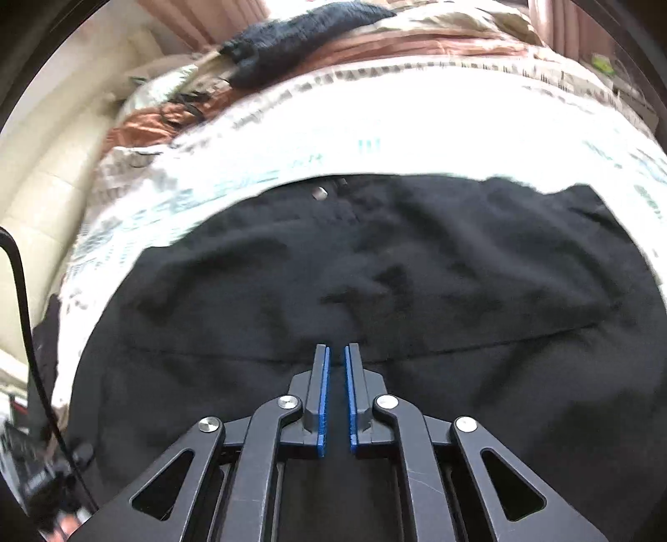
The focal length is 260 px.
Compare the depth of the spot at (347, 70) and the spot at (526, 267). Which is farther? Answer in JSON.
Answer:
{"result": "spot at (347, 70)"}
Compare the depth of the spot at (319, 147) and the spot at (527, 146). Which is farther? Answer in JSON.
Answer:
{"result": "spot at (319, 147)"}
Compare the depth of the spot at (505, 241) and the spot at (390, 215). Which is farther? Answer in JSON.
Answer:
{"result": "spot at (390, 215)"}
How far apart are the spot at (347, 70) and the spot at (527, 146) in real space, point to point, in m? A rough figure will do. Answer in JSON.
Answer:
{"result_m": 0.38}
Camera distance of the spot at (352, 271), in m? A rough figure will do. Answer in JSON.
Answer:
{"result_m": 0.17}
Any idea how far the spot at (352, 271) is from the spot at (319, 147), in m? A rough figure will do. Answer in JSON.
Answer:
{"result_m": 0.20}
